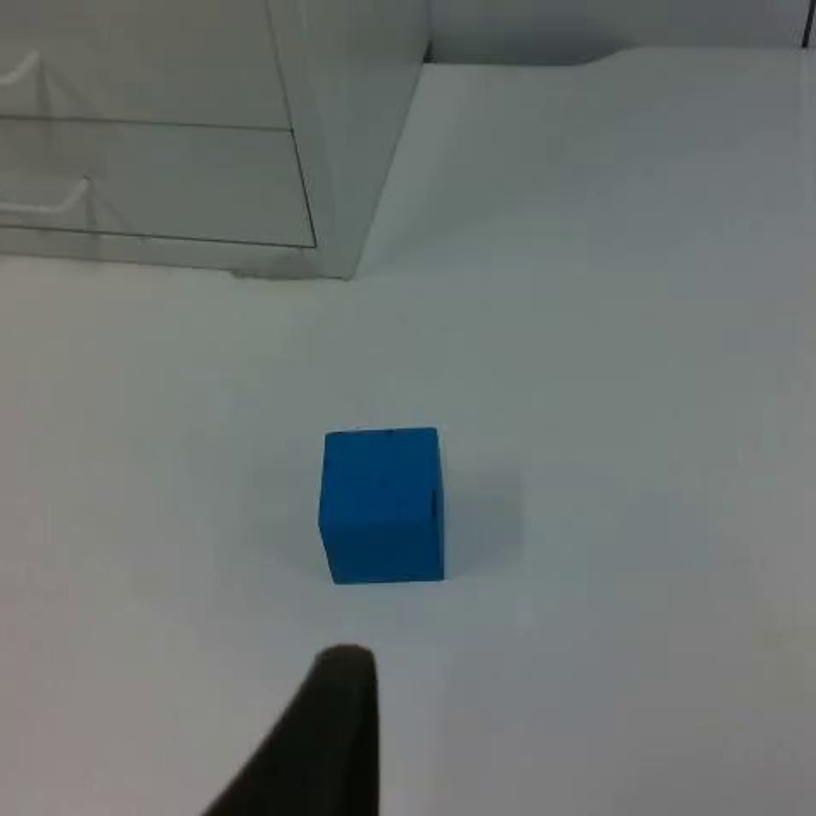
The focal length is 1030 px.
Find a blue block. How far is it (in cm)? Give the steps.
Location: (385, 504)
Edge pixels: (379, 428), (383, 581)
Span in pixels = sqrt((383 - 379)^2 + (581 - 428)^2) = 153 px
Actual span: about 6.6 cm
Distance from the camera = focal length * actual span / span in pixels = 1030 * 6.6 / 153 = 44.4 cm
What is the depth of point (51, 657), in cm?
43.8
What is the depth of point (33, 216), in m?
0.59
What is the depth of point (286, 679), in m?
0.42
